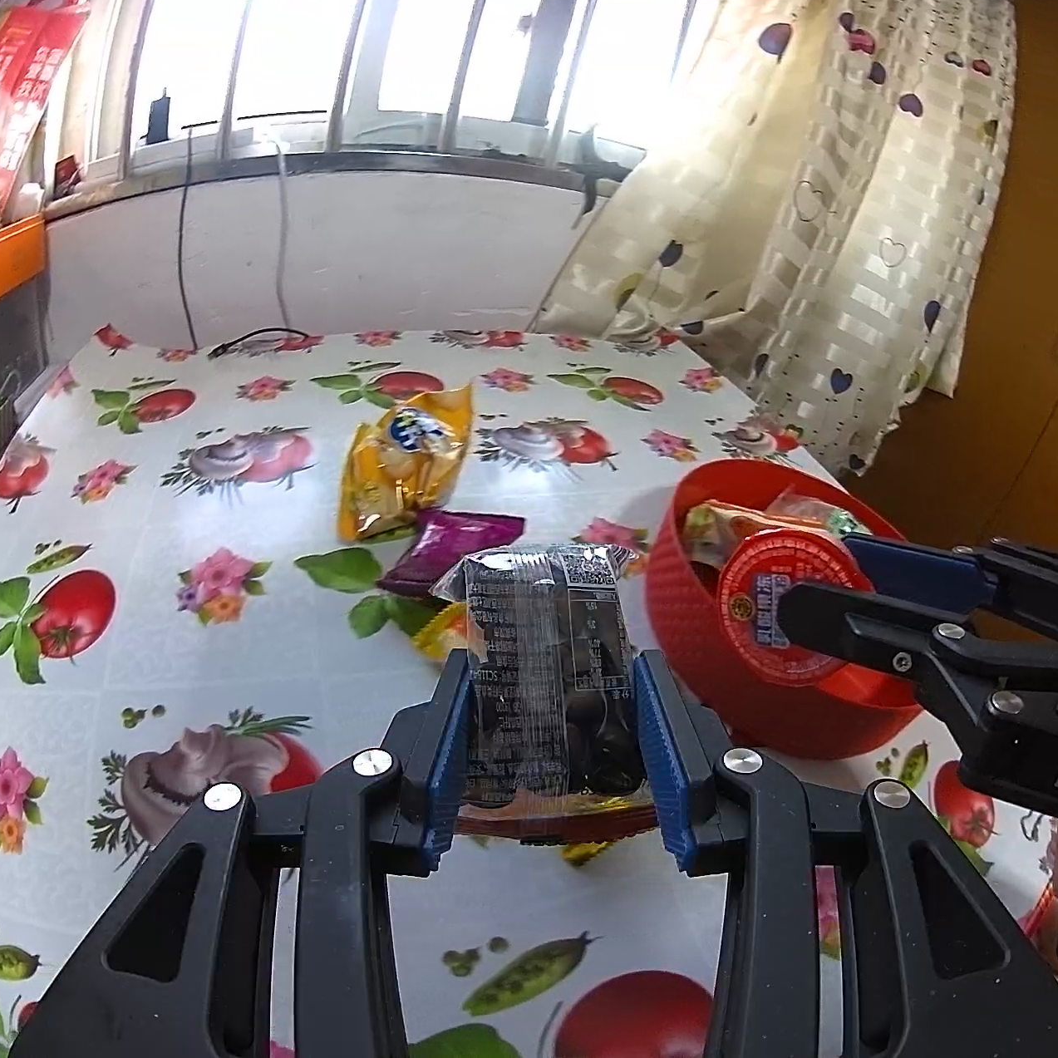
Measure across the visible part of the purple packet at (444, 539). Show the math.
Actual size ≈ 7.1 cm
Opposite edges: (377, 582), (486, 513)
Apparent size = √((486 − 377)² + (582 − 513)²) = 129 px
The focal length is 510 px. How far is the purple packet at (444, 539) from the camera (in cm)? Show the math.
Distance from the camera = focal length × actual size / apparent size = 510 × 7.1 / 129 = 28.1 cm
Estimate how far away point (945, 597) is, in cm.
12.4
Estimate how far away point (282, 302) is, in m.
0.529
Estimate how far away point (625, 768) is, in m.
0.106
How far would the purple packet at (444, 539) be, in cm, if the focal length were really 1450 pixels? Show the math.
Distance from the camera = focal length × actual size / apparent size = 1450 × 7.1 / 129 = 79.8 cm
